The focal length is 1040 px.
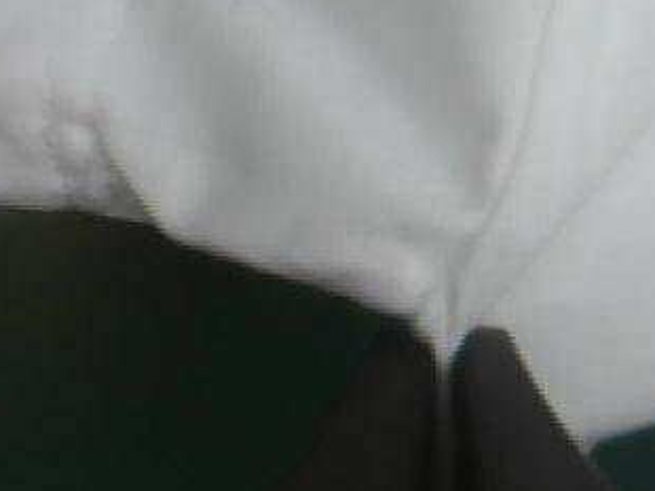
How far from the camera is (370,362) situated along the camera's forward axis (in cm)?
10.8

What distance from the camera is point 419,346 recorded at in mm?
111

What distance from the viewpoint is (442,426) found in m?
0.11

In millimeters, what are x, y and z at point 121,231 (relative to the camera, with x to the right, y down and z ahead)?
(-38, -3, 203)

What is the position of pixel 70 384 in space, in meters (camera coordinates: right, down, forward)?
(-0.049, 0.026, 0.214)

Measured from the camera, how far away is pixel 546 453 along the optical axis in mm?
89

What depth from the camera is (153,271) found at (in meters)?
0.21

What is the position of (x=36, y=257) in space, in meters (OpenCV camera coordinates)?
(-0.054, 0.002, 0.207)

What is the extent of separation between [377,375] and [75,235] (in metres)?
0.11

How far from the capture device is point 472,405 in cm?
9.9

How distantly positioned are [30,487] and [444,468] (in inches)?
5.18

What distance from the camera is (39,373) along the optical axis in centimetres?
21.4

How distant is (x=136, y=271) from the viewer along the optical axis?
0.21 meters

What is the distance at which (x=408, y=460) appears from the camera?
91 mm

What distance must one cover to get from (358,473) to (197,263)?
0.396 feet
